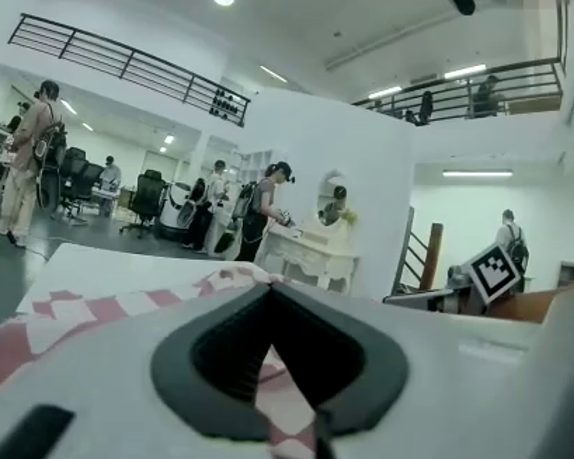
The spot at pixel [185, 117] to the spot at pixel [275, 153], how far?
A: 4.43 m B: 1.50 m C: 2.57 m D: 7.63 m
C
The spot at pixel [308, 24] to the spot at pixel [188, 28], how far?
A: 0.90 m B: 1.38 m C: 3.22 m D: 2.10 m
C
The spot at pixel [237, 10] to the spot at pixel [341, 86], how far?
A: 9.34 m B: 4.48 m C: 19.47 m D: 40.58 m
B
Is the distance from the camera to the spot at pixel [308, 24] smaller than the distance from the camera to the spot at pixel [275, 153]?
A: Yes B: No
B
